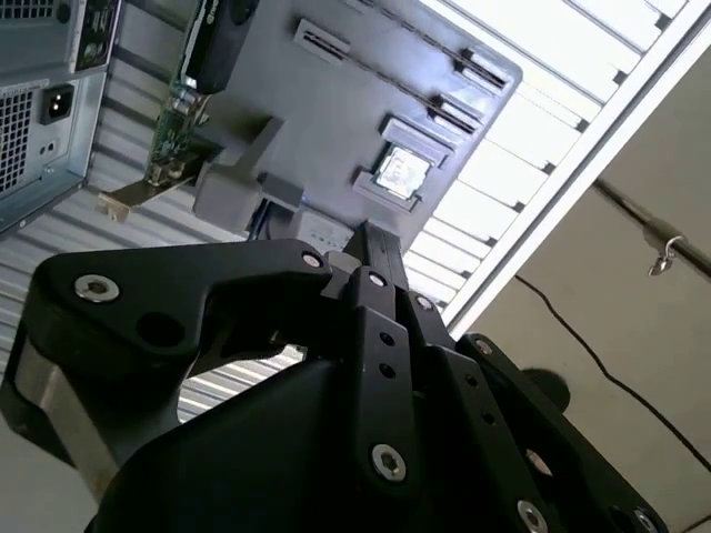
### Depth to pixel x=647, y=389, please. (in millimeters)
approx. 1621 mm

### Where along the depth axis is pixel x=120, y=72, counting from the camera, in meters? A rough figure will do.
approx. 0.33 m

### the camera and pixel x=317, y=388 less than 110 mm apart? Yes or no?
yes

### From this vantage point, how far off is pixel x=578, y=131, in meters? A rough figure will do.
approx. 0.35 m

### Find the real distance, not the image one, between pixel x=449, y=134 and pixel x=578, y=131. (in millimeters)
approx. 105 mm

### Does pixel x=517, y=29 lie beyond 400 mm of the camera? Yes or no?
no

